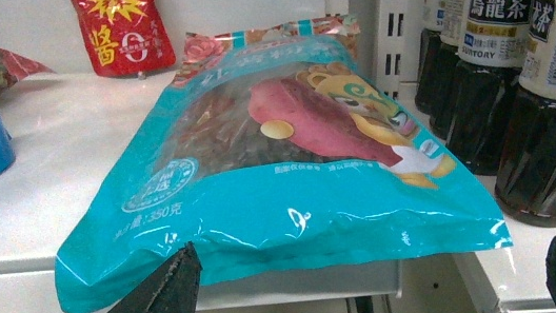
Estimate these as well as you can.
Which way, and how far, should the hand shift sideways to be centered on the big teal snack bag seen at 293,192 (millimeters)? left by 28
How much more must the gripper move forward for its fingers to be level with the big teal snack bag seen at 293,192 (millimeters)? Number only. 95
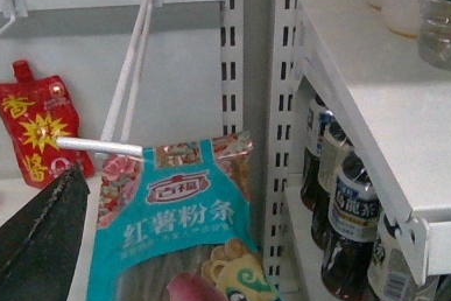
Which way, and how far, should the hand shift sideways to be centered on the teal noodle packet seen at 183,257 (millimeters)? left by 59
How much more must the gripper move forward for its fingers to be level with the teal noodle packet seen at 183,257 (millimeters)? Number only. 235
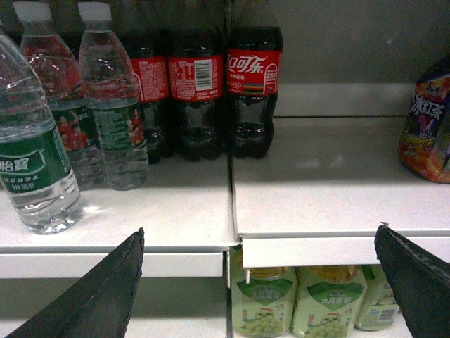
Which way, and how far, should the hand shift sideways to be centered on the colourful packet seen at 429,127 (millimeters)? right by 249
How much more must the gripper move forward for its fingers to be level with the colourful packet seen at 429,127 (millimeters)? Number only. 279
